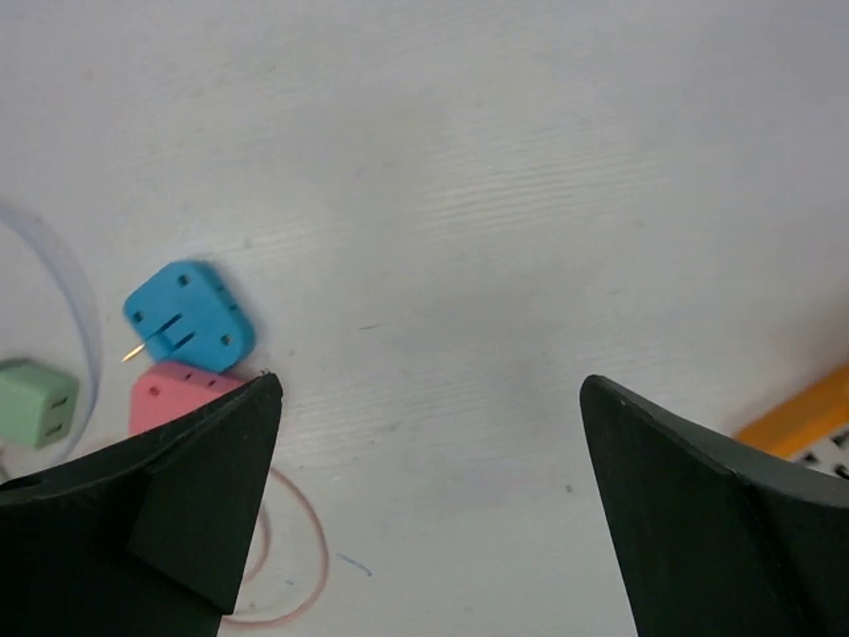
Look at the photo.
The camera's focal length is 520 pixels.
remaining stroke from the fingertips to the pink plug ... 6.6 cm
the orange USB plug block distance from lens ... 24.0 cm
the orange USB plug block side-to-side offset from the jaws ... 17.4 cm to the right
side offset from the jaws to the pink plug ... 13.8 cm to the left
